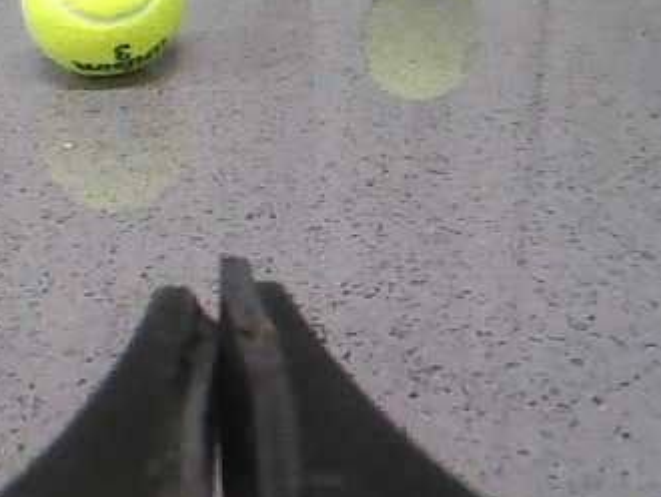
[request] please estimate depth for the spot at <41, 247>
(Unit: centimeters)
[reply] 28.9 cm.
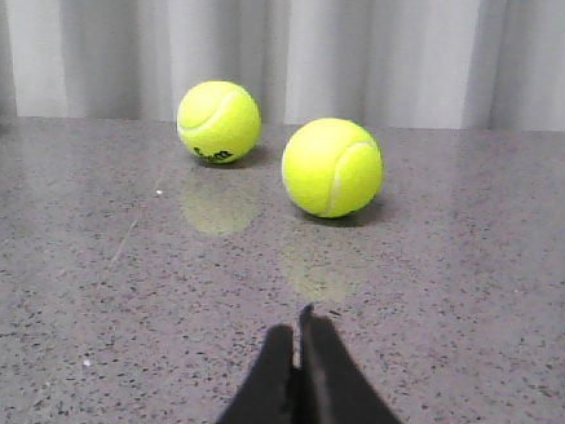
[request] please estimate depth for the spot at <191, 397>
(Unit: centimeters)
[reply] 25.5 cm.
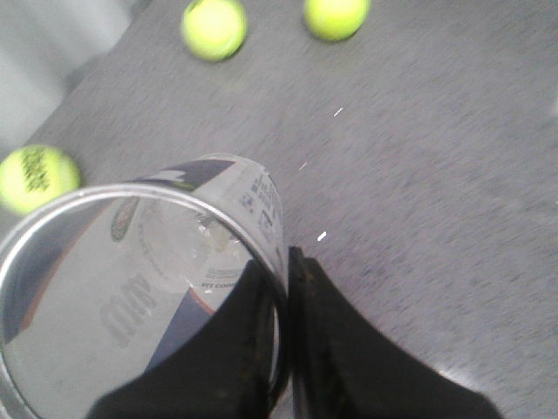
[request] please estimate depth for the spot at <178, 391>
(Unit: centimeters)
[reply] 6.1 cm.
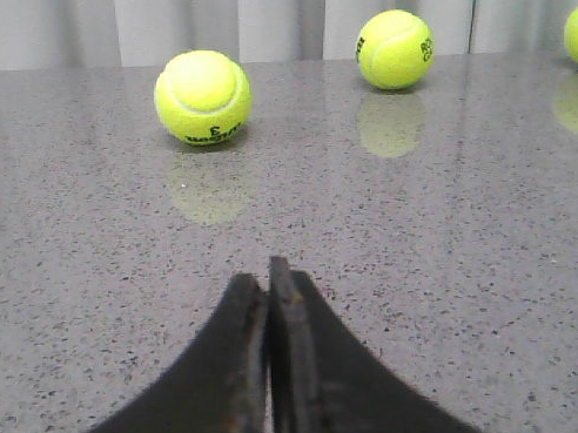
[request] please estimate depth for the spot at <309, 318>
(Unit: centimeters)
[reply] 9.6 cm.
